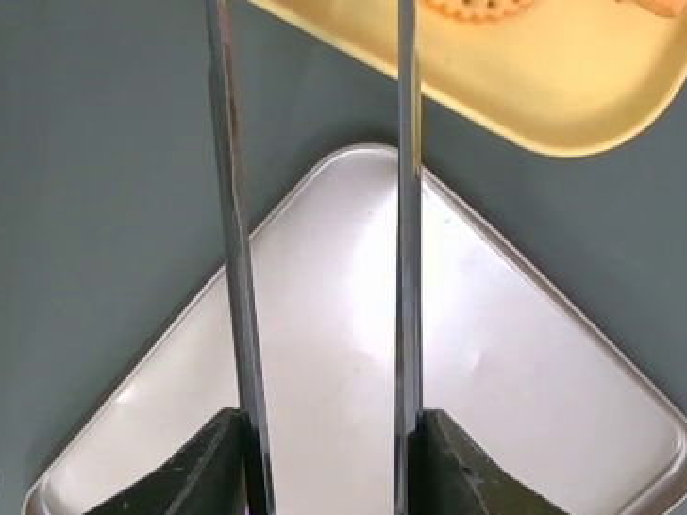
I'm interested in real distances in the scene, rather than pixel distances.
How far do you reckon the spot at <459, 348> is from the spot at <391, 8>?

0.111 metres

Which has more distance from the camera: the spot at <176, 431> or the spot at <391, 8>?

the spot at <176, 431>

What's the z-distance of the spot at <459, 348> from the camera?

0.252 metres

I want to know how far the spot at <68, 146> is from the spot at <176, 431>.

0.101 metres

Estimate, in the real 3D scene, the distance from the spot at <257, 12> to the spot at <53, 321>.

0.116 metres

How far is the spot at <53, 321> from me, looking through this camera?

0.238 metres

How far into the scene is the spot at <100, 240>, counting from the camera?

0.231 metres

Could you estimate how far the spot at <257, 12> is from the camera?

0.215 metres

